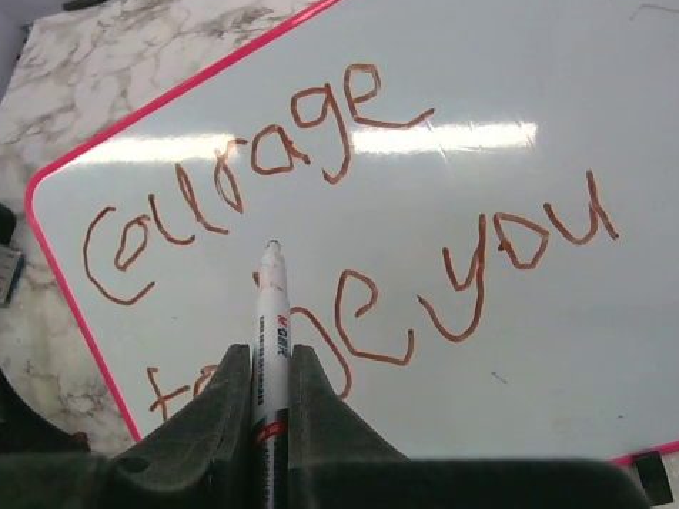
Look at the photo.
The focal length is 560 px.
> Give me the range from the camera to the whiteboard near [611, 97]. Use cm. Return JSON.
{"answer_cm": 29.1}
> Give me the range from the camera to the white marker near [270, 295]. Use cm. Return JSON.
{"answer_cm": 15.6}
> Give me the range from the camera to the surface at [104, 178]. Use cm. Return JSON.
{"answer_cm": 34.7}
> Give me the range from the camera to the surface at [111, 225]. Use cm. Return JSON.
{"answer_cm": 35.0}
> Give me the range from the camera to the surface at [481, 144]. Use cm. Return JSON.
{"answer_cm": 30.4}
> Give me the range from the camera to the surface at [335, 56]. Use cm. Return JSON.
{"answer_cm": 31.3}
